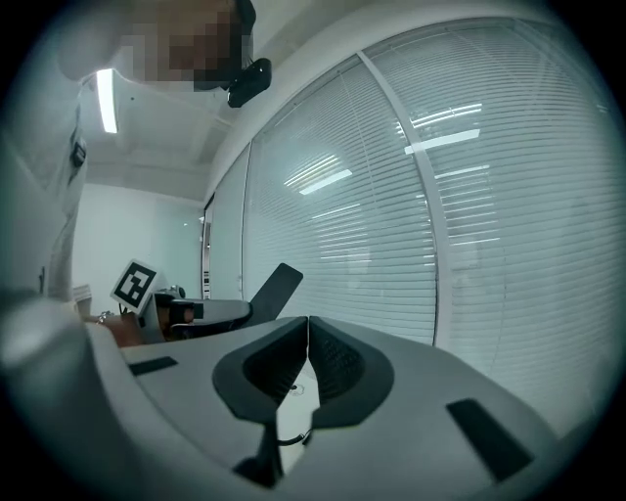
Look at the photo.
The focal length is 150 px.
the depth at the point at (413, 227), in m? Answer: Roughly 0.369 m.
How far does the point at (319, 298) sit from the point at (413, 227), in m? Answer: Roughly 0.415 m.
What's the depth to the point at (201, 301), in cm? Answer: It's roughly 15.5 cm from the lens.
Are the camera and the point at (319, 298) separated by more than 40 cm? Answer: yes
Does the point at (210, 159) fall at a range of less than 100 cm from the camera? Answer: no
